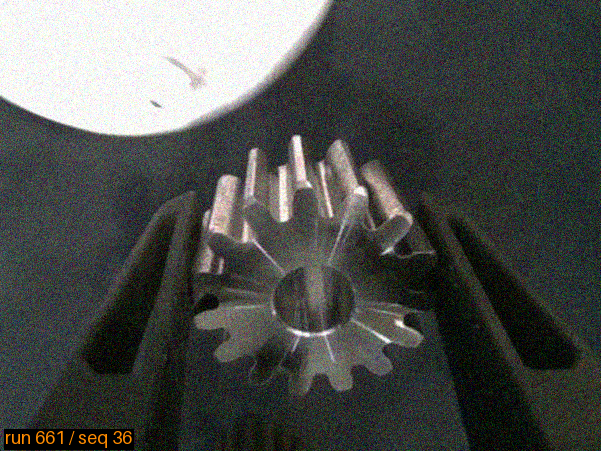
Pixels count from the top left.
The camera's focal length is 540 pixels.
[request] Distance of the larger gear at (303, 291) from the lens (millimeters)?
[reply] 111
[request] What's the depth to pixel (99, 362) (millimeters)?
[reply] 77
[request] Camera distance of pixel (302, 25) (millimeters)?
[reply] 158
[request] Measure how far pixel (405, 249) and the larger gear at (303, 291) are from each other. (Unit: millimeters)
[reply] 22
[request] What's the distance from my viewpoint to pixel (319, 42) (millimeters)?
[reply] 167
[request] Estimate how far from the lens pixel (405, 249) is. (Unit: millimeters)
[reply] 105
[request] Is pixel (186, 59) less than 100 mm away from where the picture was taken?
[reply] no
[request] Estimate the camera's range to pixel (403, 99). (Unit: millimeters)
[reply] 175
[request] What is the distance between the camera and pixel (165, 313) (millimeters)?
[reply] 84
